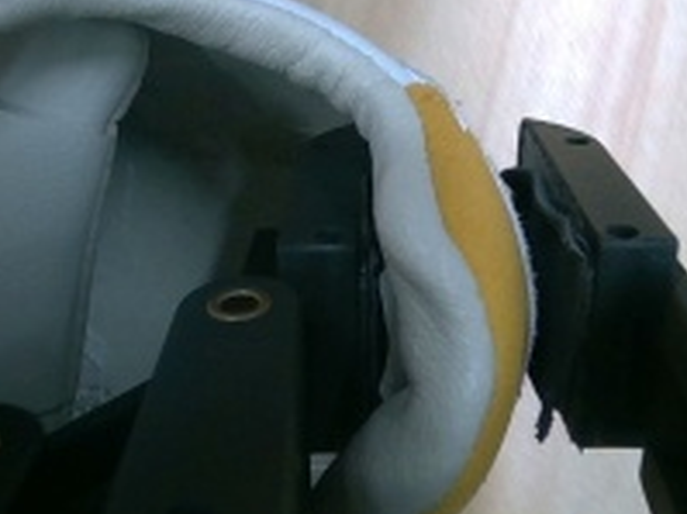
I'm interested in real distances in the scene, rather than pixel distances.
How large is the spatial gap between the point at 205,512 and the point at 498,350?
0.114ft

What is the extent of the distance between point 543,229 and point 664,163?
0.195 ft

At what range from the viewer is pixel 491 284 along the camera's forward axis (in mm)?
77

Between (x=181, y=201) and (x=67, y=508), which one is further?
(x=181, y=201)

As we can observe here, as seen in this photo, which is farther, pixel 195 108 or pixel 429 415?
pixel 195 108

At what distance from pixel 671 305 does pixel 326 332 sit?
36 millimetres

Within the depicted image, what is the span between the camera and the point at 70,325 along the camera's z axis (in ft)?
0.340

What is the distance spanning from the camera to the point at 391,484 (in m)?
0.078

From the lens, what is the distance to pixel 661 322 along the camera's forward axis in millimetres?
78

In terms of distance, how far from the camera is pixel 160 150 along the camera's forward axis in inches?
4.44

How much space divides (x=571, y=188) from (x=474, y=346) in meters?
0.024

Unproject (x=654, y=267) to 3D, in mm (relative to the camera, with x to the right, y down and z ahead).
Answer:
(32, 1, 76)

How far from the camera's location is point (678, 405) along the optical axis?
7.5 centimetres

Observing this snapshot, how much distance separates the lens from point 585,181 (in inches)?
3.44

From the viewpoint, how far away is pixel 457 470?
7.7 centimetres

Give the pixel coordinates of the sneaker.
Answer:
(12, 170)

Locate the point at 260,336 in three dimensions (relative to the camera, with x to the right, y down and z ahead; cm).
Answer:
(-0.8, 0.7, 7.2)

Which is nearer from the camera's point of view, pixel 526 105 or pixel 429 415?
pixel 429 415
